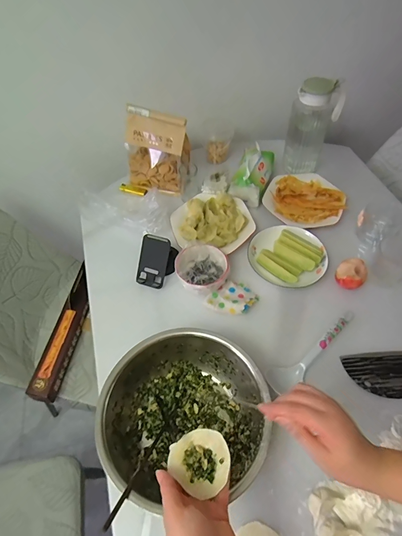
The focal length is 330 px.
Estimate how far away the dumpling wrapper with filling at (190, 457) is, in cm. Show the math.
Endpoints: (199, 428), (199, 500)
Actual size ≈ 9.1 cm
Size in pixels = 500 - 428 = 72 px
Distance from the camera = focal length · actual size / size in pixels = 330 · 9.1 / 72 = 41.7 cm
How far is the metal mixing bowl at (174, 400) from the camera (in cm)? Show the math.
Endpoints: (161, 332), (161, 514)
Actual size ≈ 30.8 cm
Size in pixels = 514 - 332 = 182 px
Distance from the camera = focal length · actual size / size in pixels = 330 · 30.8 / 182 = 55.8 cm
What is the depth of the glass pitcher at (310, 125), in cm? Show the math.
Endpoints: (329, 78), (290, 173)
Actual size ≈ 28.0 cm
Size in pixels = √((329 - 290)² + (173 - 78)²) = 103 px
Distance from the camera = focal length · actual size / size in pixels = 330 · 28.0 / 103 = 89.7 cm
